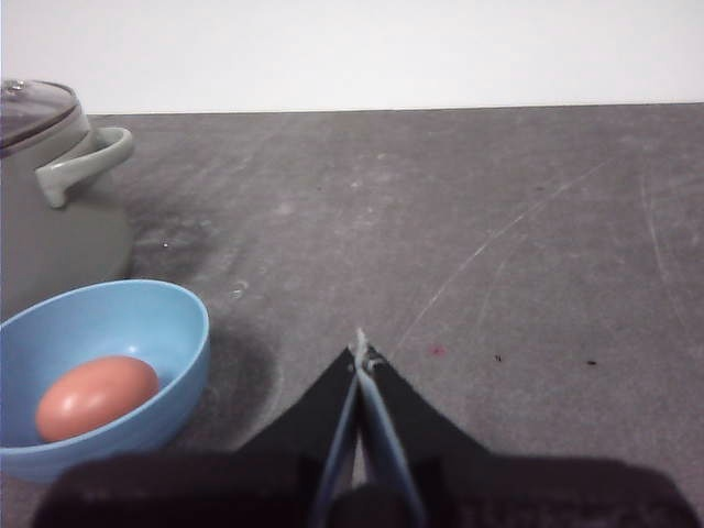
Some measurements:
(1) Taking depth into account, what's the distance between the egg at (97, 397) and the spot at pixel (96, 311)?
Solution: About 6.7 cm
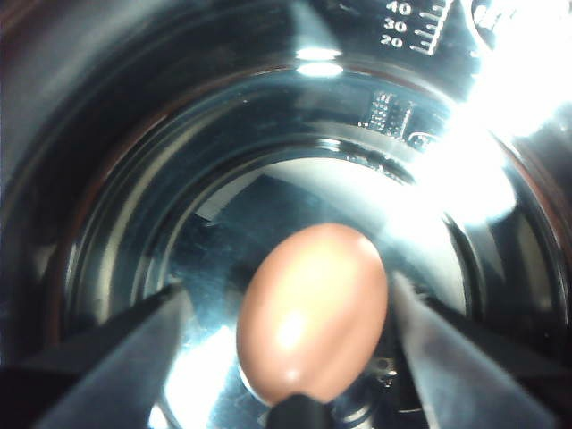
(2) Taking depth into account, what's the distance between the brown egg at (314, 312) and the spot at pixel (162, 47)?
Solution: About 8.9 cm
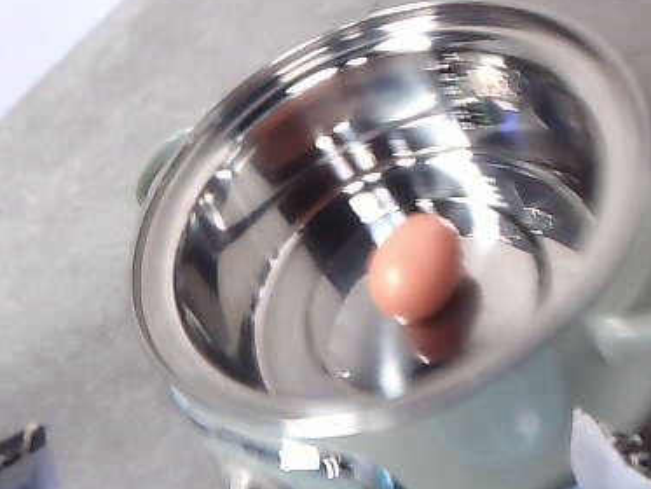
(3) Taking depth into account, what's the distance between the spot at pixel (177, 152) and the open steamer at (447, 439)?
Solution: About 21.5 cm
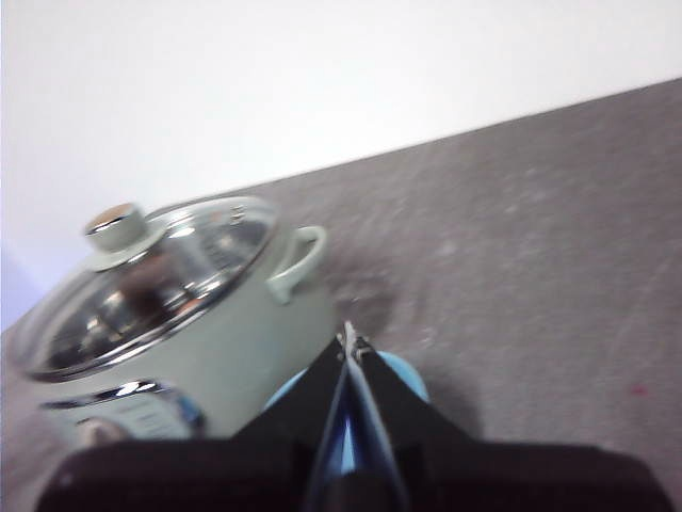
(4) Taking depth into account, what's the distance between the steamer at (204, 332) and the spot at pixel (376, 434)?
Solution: About 25.5 cm
